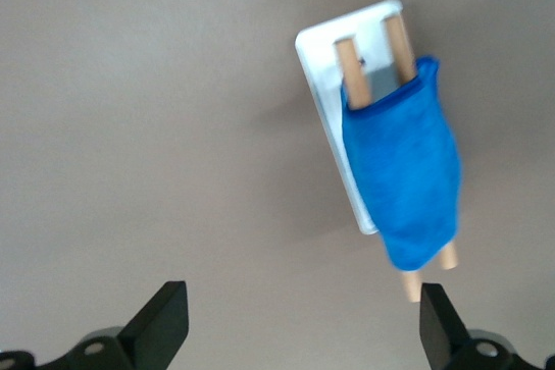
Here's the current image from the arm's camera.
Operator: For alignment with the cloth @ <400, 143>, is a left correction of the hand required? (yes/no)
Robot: no
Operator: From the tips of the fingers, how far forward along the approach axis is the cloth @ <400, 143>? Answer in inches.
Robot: Roughly 5.4 in.
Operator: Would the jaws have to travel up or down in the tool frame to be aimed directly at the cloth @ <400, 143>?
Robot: Up.
